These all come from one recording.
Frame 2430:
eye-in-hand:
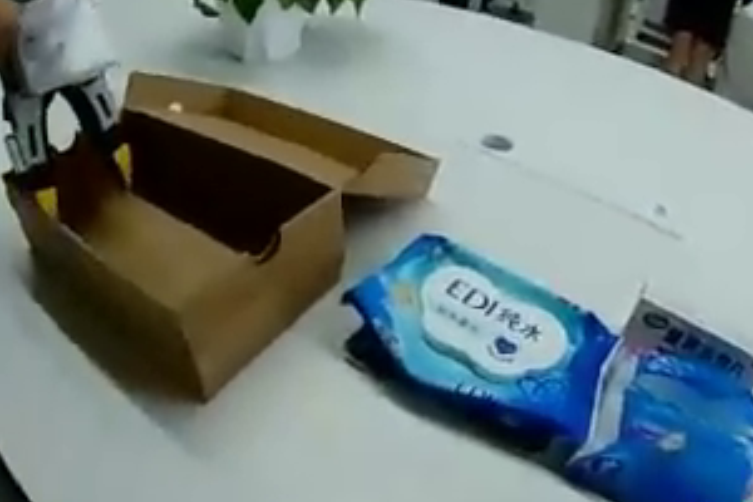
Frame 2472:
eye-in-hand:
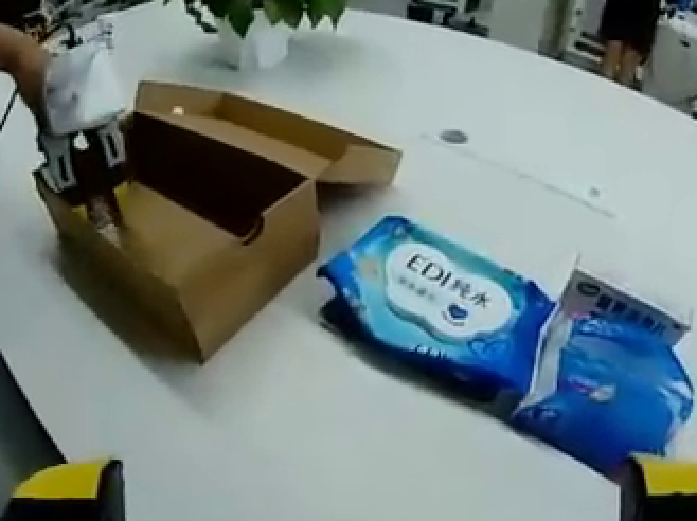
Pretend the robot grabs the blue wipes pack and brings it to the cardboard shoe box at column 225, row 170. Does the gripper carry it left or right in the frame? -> left
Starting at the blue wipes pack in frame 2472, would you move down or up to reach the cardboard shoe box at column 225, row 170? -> up
